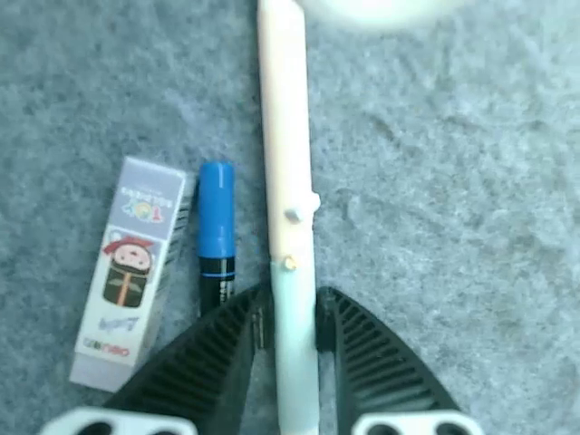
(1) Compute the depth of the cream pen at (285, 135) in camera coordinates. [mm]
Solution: 107 millimeters
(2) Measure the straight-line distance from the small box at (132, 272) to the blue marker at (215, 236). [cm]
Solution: 2.2 centimeters
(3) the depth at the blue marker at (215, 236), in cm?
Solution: 11.1 centimeters
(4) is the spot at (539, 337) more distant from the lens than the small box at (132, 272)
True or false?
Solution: true
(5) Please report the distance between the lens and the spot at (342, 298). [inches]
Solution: 4.4 inches
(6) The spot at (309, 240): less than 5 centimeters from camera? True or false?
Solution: false
